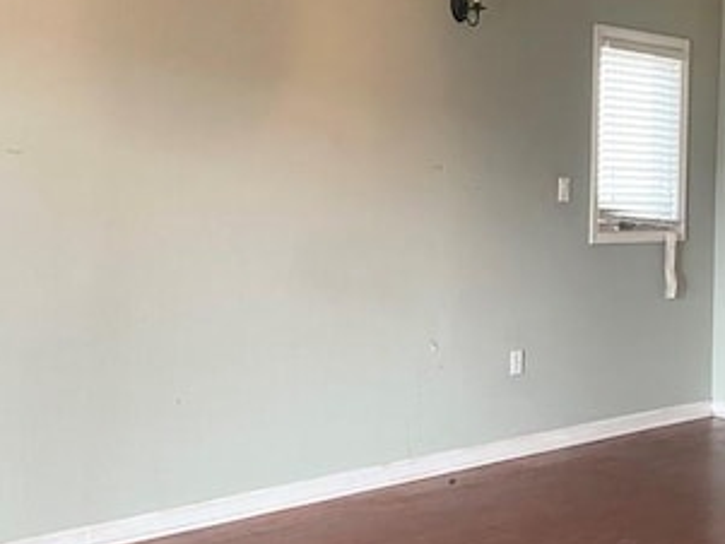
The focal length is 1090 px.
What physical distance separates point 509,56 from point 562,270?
1.05 meters

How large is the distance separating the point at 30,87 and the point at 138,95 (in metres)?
0.36

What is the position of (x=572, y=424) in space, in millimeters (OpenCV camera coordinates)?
(1026, 751, 5276)

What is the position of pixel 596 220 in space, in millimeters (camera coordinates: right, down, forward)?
(1146, -255, 5272)

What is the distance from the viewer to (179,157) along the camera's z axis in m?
4.00

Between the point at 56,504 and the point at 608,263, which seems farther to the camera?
the point at 608,263

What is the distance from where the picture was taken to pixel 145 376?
397 cm

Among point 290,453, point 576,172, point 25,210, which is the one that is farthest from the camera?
point 576,172

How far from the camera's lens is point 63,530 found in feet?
12.6

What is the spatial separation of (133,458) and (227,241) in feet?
2.73

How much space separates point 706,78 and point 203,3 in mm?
2971

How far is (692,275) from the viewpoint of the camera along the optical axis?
5752 millimetres

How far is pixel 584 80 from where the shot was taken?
5172 millimetres

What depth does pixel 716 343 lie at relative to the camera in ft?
19.2

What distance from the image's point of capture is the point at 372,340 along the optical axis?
454 cm

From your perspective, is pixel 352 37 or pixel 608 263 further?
pixel 608 263

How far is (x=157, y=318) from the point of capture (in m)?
3.98

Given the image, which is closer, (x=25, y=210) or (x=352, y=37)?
(x=25, y=210)

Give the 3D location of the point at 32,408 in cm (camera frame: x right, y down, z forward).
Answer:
(-105, 44, 374)

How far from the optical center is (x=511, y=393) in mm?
5028

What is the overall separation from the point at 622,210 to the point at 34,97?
293 centimetres

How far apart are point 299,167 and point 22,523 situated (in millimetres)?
1586

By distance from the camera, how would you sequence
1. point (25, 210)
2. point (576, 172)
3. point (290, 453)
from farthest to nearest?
1. point (576, 172)
2. point (290, 453)
3. point (25, 210)
